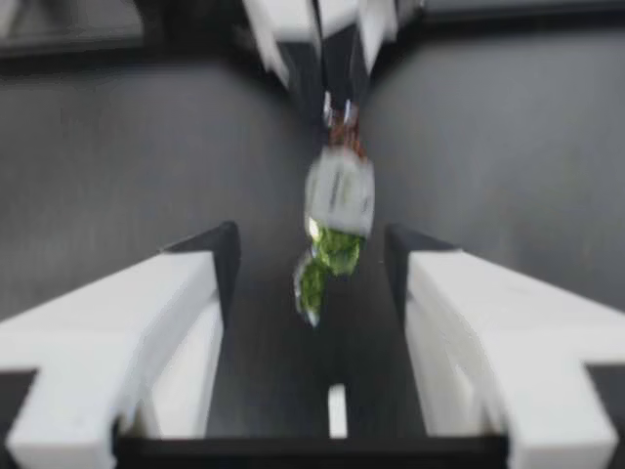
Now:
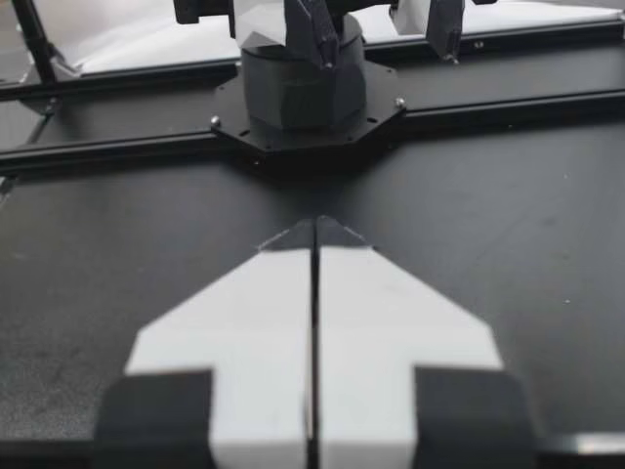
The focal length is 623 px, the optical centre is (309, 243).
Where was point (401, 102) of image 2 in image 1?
[421, 5]
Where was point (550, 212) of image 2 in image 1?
[573, 146]
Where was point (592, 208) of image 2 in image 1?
[619, 143]
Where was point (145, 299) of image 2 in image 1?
[143, 233]
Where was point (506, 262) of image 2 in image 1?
[523, 203]
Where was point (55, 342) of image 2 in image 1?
[50, 278]
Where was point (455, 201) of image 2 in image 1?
[473, 129]
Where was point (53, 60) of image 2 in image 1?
out of view
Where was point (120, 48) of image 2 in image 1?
out of view
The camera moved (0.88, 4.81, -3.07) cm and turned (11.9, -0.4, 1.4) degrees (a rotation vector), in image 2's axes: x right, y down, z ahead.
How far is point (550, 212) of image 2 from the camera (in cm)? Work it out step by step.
Same point in image 1: (573, 146)
Lens distortion: small
Without the rotation = (573, 146) rotated by (-11.9, 0.4, -1.4) degrees = (574, 270)
Shift in y = 270 - 212 = 58 px
Pixels from centre = 270 - 243 = 27 px
Depth = (focal length × move down - pixels from centre × move ahead) / shift = (623 × 4.81 - 27 × (-3.07)) / 58 = (2996.63 - (-82.89)) / 58 = 3079.52 / 58 = 53.1 cm
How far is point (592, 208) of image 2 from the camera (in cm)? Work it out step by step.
Same point in image 1: (619, 143)
Lens distortion: small
Without the rotation = (619, 143) rotated by (-11.9, 0.4, -1.4) degrees = (620, 266)
Shift in y = 266 - 208 = 58 px
Pixels from centre = 266 - 243 = 23 px
Depth = (focal length × move down - pixels from centre × move ahead) / shift = (623 × 4.81 - 23 × (-3.07)) / 58 = (2996.63 - (-70.61)) / 58 = 3067.24 / 58 = 52.9 cm
